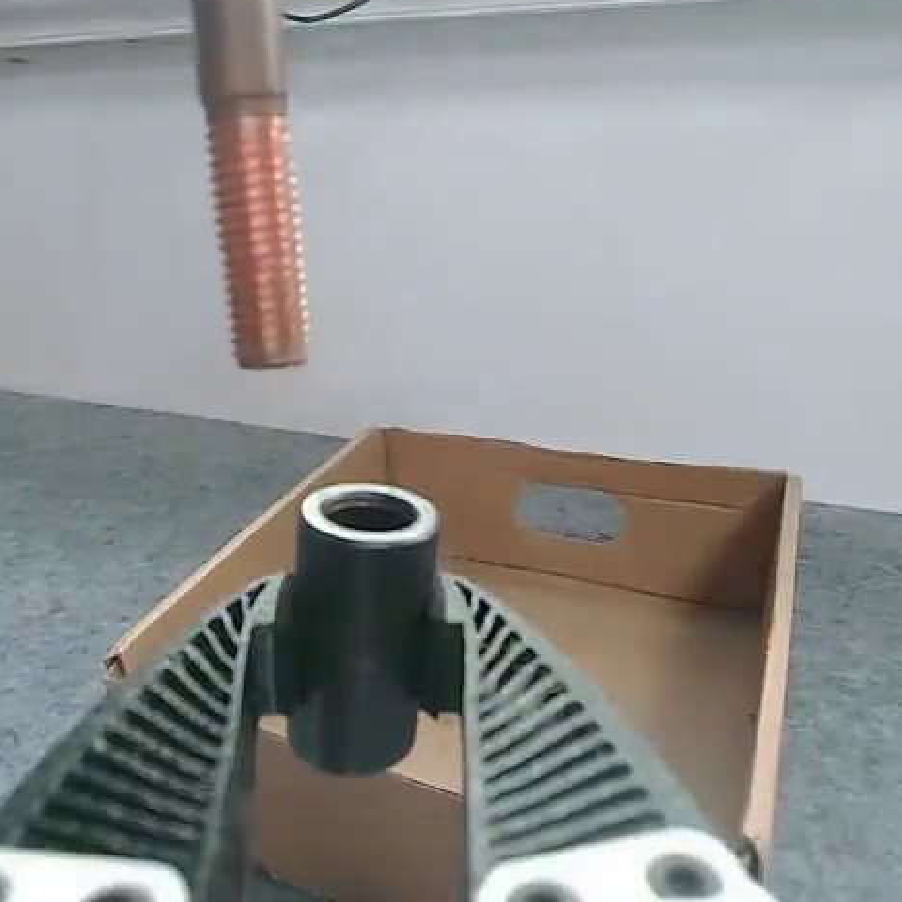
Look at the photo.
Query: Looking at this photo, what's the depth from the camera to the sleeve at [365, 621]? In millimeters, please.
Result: 112 millimeters.
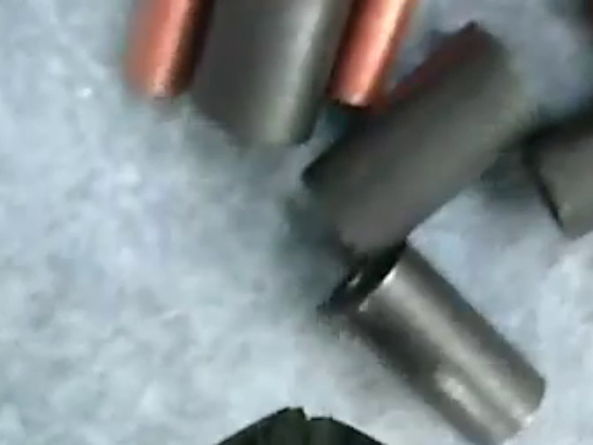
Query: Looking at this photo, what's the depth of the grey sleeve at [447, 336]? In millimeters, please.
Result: 120 millimeters.
